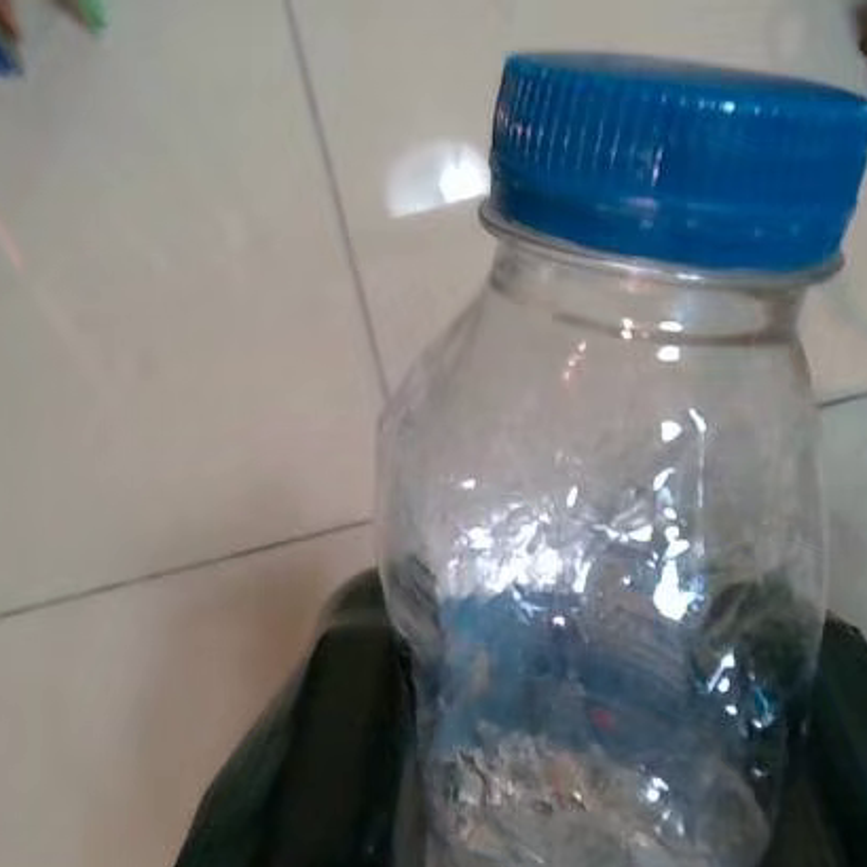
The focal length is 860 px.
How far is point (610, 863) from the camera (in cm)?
7.7
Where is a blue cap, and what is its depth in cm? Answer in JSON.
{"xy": [686, 132], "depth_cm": 6.1}
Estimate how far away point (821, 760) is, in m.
0.068
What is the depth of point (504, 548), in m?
0.075
